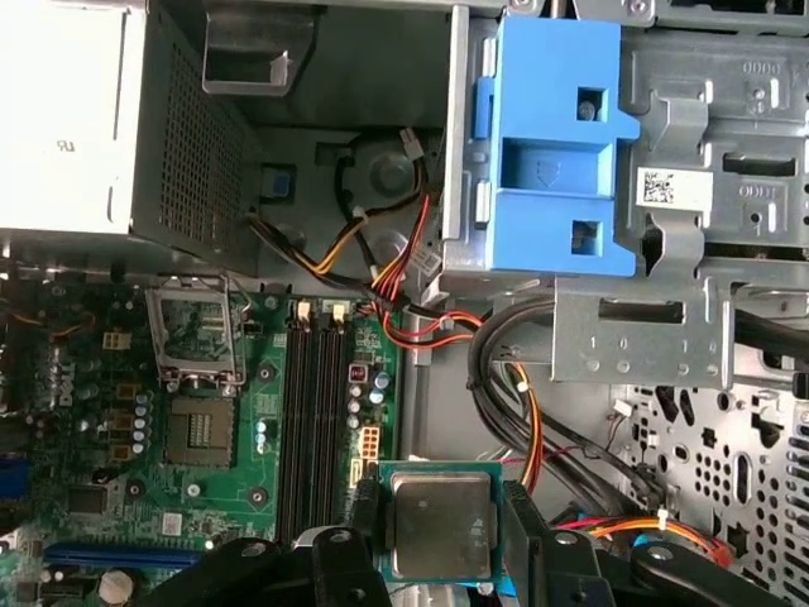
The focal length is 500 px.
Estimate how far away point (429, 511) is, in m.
0.152
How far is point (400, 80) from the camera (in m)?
0.236
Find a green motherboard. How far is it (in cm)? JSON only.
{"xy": [147, 462], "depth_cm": 30.0}
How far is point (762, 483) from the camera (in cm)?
20.0
